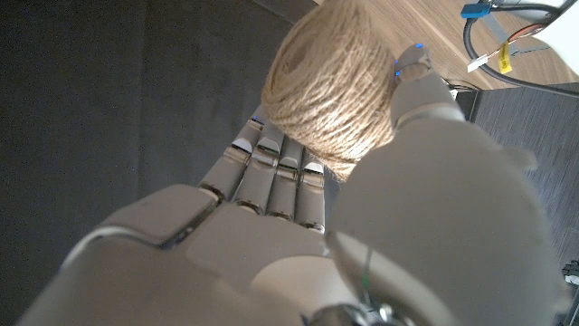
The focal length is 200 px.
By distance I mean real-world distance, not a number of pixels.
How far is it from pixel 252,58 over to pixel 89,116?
Measured in 3D, the distance from pixel 252,58 to pixel 89,116 is 35.3 cm.

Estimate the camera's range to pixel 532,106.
The distance between the camera and pixel 532,106 comes out to 153.1 cm.

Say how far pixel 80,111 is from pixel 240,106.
The straight-line distance between pixel 80,111 and pixel 240,106 is 30.6 cm.

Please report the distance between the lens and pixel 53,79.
In this image, the depth of pixel 53,79 is roughly 37.0 cm.

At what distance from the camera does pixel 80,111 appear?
From the viewpoint of this photo, pixel 80,111 is 39.4 cm away.

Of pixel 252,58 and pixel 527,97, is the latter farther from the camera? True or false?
True.

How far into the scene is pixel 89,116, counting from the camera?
The depth of pixel 89,116 is 39.9 cm.

